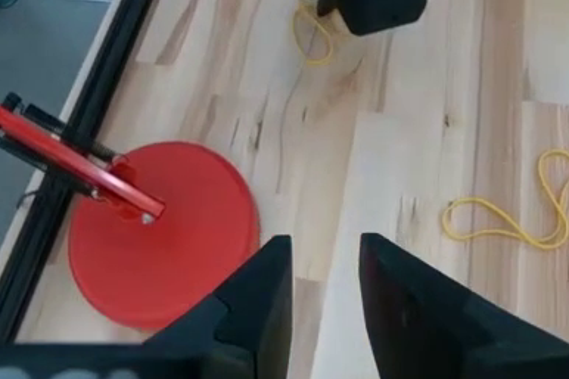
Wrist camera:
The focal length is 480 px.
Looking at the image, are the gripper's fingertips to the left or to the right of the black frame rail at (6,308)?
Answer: right
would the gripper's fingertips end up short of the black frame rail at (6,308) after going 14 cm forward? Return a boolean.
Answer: true
